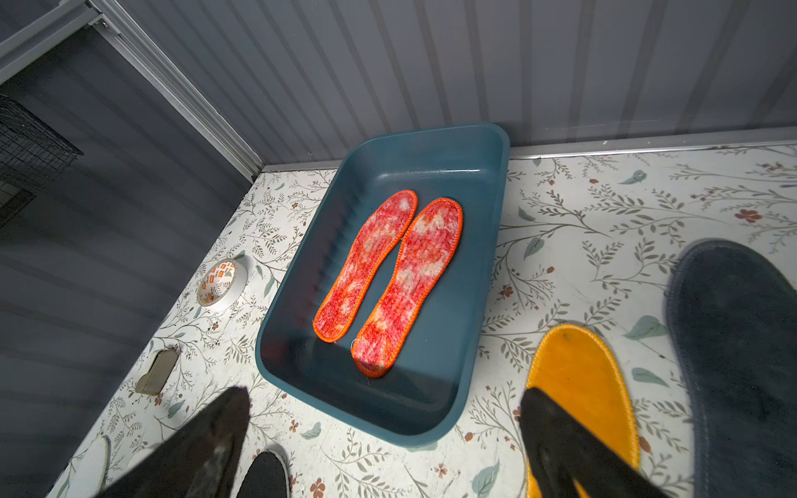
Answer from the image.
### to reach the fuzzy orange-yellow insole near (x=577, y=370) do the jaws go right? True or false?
True

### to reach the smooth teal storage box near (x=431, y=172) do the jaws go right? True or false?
True

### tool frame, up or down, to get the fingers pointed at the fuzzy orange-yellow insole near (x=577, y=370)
Down

